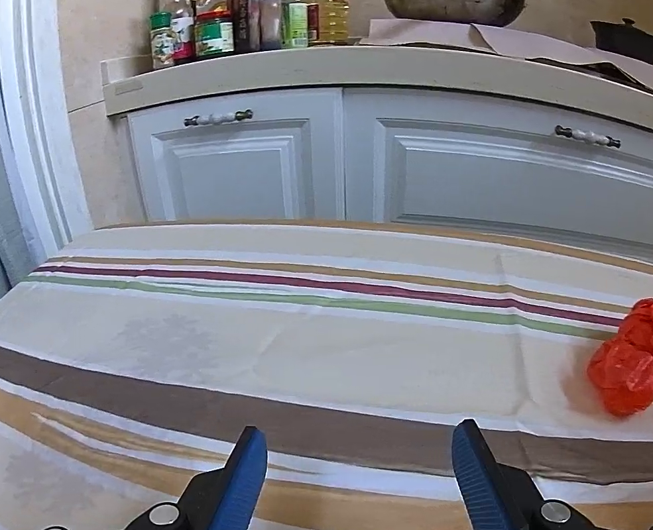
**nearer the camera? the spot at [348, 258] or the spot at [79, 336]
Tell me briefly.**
The spot at [79, 336] is closer to the camera.

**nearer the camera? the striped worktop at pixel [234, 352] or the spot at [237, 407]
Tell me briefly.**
The spot at [237, 407] is closer to the camera.

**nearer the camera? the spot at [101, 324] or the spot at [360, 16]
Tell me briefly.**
The spot at [101, 324] is closer to the camera.

